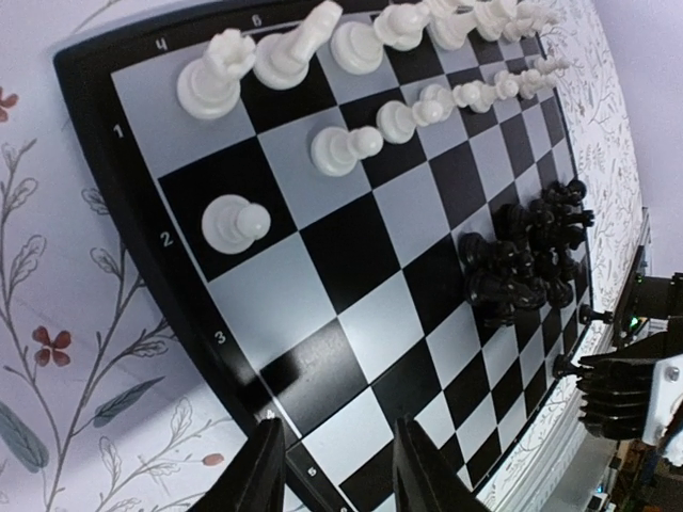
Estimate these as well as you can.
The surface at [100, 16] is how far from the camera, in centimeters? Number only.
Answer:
8.4
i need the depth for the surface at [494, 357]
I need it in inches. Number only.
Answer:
6.9
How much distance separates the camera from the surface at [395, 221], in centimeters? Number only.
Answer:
13.0
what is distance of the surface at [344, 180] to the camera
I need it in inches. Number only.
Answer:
4.6
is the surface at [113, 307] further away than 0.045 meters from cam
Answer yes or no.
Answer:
Yes
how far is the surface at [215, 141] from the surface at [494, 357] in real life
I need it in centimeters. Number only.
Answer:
16.7
